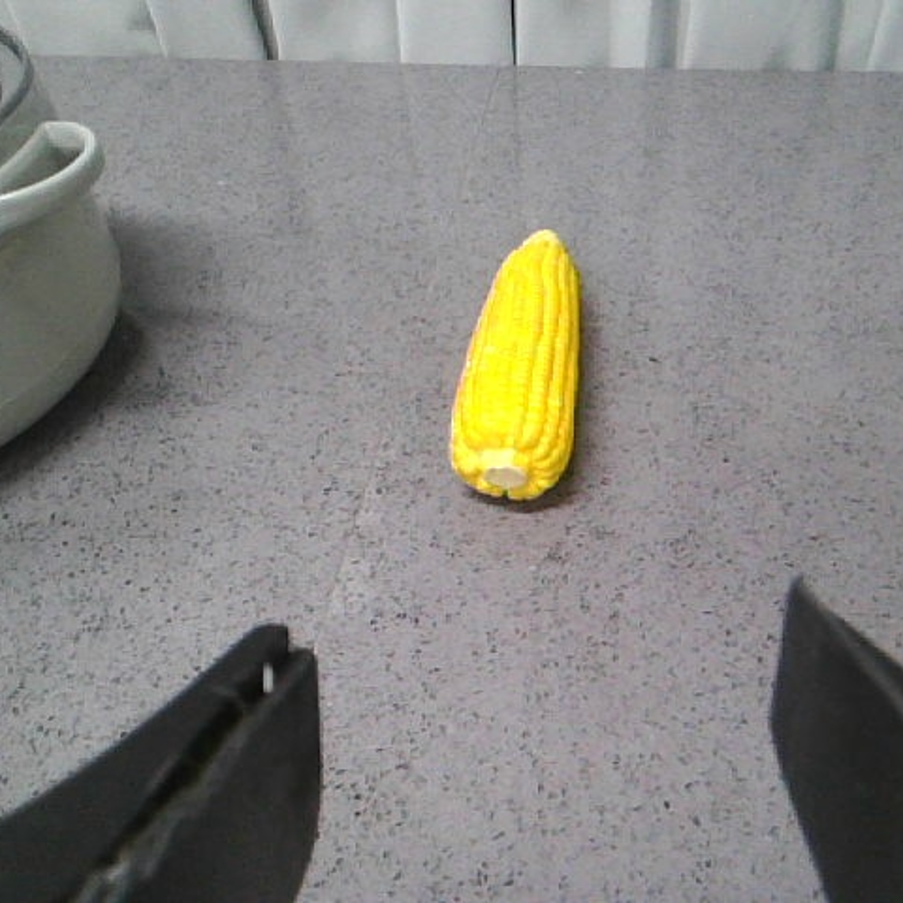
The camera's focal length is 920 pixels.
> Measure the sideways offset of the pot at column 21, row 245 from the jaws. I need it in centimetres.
left: 20.4
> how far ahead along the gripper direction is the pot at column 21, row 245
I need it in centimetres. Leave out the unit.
27.4
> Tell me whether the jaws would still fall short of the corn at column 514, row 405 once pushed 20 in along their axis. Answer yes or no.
No
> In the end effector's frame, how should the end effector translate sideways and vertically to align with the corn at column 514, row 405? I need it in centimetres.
left: 0.8 / down: 5.0
